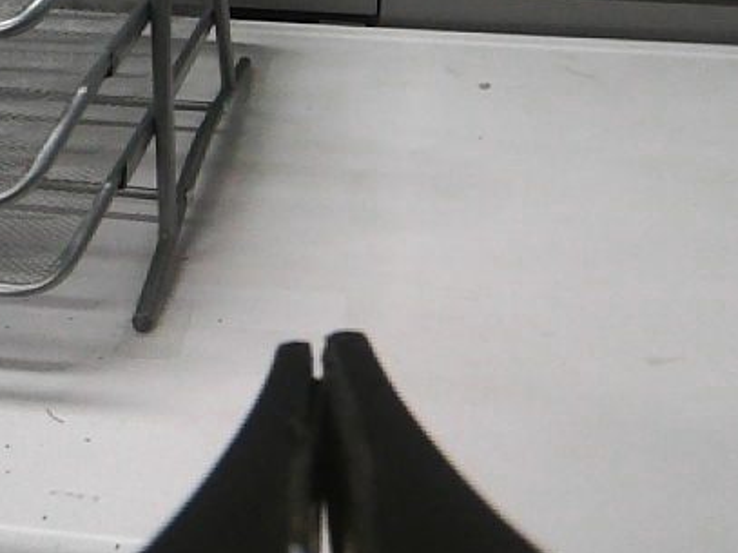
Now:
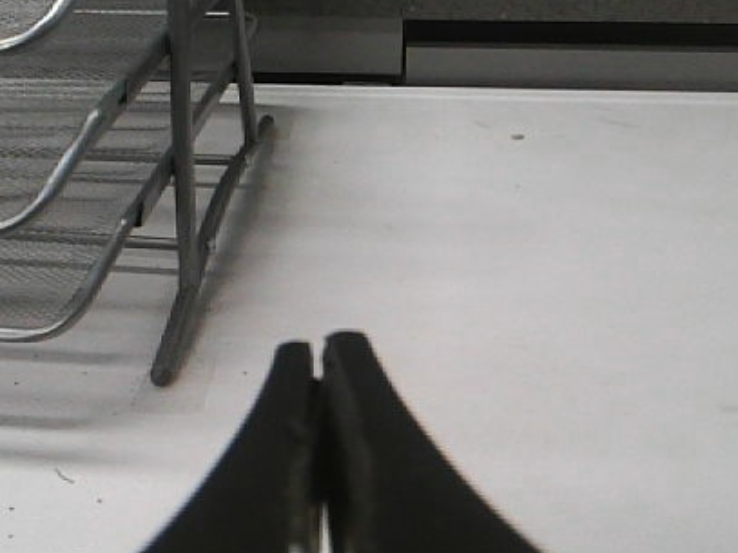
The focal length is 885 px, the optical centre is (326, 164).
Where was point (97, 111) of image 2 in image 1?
[84, 87]
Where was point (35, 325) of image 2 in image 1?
[26, 280]
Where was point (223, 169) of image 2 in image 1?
[202, 116]
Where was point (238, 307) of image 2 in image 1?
[214, 255]
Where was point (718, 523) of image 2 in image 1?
[635, 470]
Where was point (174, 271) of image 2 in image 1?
[155, 218]
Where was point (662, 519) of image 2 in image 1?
[586, 465]
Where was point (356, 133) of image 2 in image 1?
[330, 76]
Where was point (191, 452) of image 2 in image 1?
[170, 396]
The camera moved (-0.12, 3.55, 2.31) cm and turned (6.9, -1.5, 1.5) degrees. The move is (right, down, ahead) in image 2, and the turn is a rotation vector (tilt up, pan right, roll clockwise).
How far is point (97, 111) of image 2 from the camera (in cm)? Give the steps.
Match in image 1: (84, 87)
Lens distortion: small
Corrected for the turn = (84, 87) rotated by (-6.9, 1.5, -1.5) degrees = (109, 200)
Disparity in y = 200 - 111 = 89 px
Pixels from centre = 200 - 164 = 36 px
Depth = (focal length · move down - pixels from centre · move ahead) / disparity = (885 · 3.55 - 36 · 2.31) / 89 = (3141.75 - 83.16) / 89 = 3058.59 / 89 = 34.4 cm
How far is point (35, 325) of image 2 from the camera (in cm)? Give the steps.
Match in image 1: (26, 280)
Lens distortion: small
Corrected for the turn = (26, 280) rotated by (-6.9, 1.5, -1.5) degrees = (49, 397)
Disparity in y = 397 - 325 = 72 px
Pixels from centre = 397 - 164 = 233 px
Depth = (focal length · move down - pixels from centre · move ahead) / disparity = (885 · 3.55 - 233 · 2.31) / 72 = (3141.75 - 538.23) / 72 = 2603.52 / 72 = 36.2 cm
